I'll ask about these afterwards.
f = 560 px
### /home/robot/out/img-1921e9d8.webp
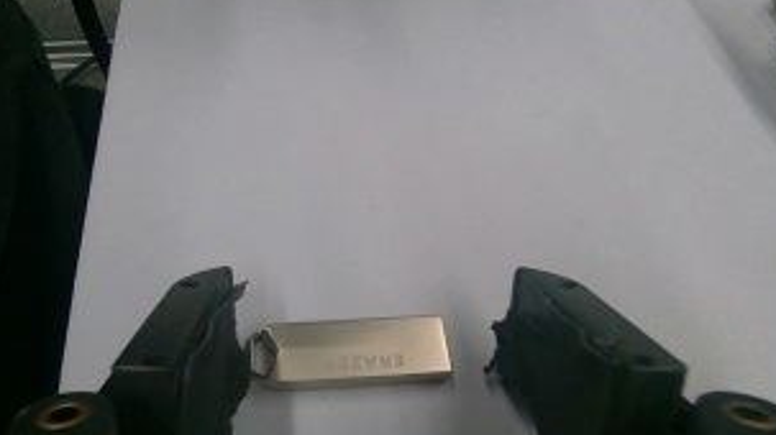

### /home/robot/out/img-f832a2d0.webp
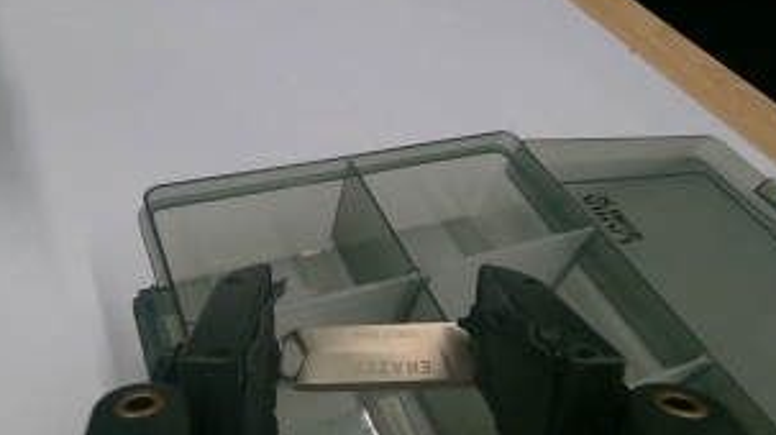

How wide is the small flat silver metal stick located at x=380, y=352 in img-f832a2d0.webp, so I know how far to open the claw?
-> 1 cm
